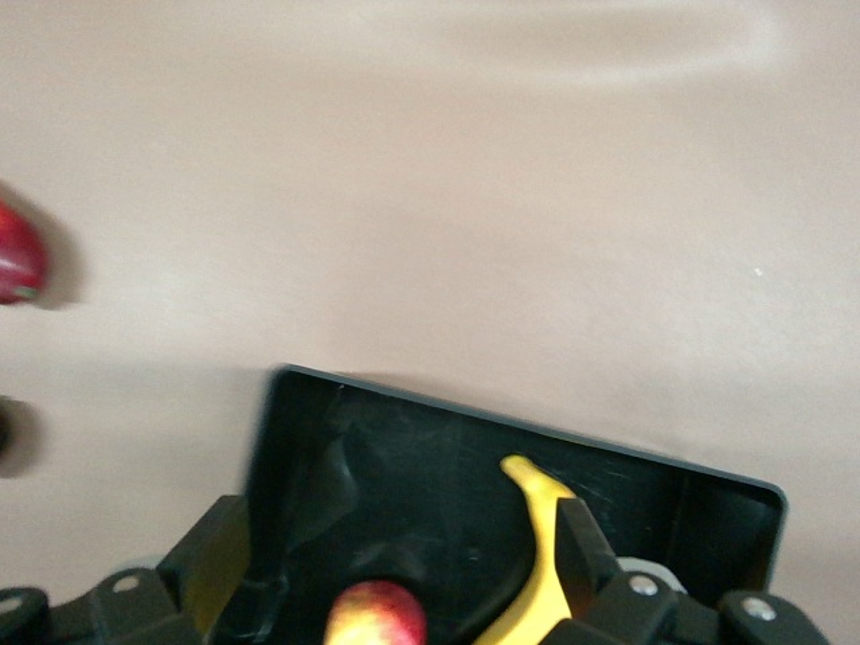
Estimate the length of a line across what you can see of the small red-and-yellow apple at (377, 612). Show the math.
True span ≈ 6.6 cm
Edge pixels: (329, 612), (423, 612)
Span in pixels = 423 − 329 = 94 px
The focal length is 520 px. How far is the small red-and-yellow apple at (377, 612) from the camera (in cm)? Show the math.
Depth = focal length × true span / span in pixels = 520 × 6.6 / 94 = 36.5 cm
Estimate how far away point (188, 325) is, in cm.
41.3
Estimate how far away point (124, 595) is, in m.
0.10
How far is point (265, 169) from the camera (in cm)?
41.5
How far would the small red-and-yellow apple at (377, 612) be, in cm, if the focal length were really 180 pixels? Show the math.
Depth = focal length × true span / span in pixels = 180 × 6.6 / 94 = 12.6 cm
